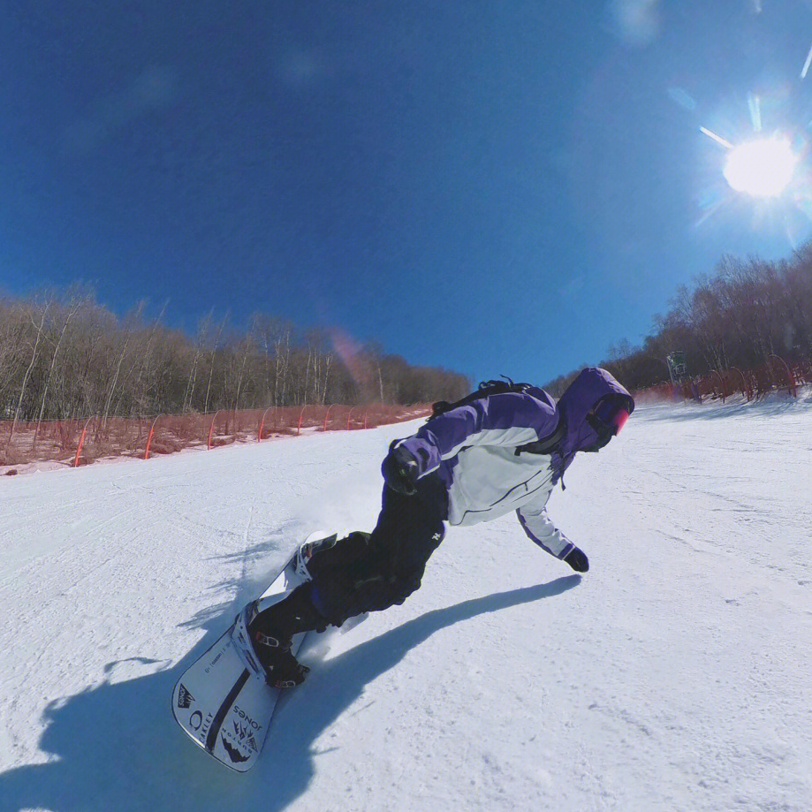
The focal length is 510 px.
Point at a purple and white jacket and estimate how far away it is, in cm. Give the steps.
Location: (497, 457)
Edge pixels: (448, 488), (627, 392)
Apparent span = sqrt((627 - 448)^2 + (488 - 392)^2) = 203 px
True span: about 73.8 cm
Depth = focal length * true span / apparent span = 510 * 73.8 / 203 = 185.4 cm
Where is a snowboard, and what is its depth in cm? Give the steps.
Location: (233, 683)
Edge pixels: (206, 750), (314, 533)
Apparent span = sqrt((314 - 206)^2 + (750 - 533)^2) = 242 px
True span: about 67.0 cm
Depth = focal length * true span / apparent span = 510 * 67.0 / 242 = 141.2 cm
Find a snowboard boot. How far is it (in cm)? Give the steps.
Location: (272, 642)
Edge pixels: (257, 600), (282, 686)
Apparent span = sqrt((282 - 257)^2 + (686 - 600)^2) = 90 px
True span: about 28.0 cm
Depth = focal length * true span / apparent span = 510 * 28.0 / 90 = 158.7 cm
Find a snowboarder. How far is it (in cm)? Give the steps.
Location: (439, 493)
Edge pixels: (253, 645), (613, 379)
Apparent span = sqrt((613 - 253)^2 + (645 - 379)^2) = 448 px
True span: about 154.5 cm
Depth = focal length * true span / apparent span = 510 * 154.5 / 448 = 175.9 cm
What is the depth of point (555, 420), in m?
1.898
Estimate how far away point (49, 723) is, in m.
1.416
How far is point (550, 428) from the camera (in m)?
1.882
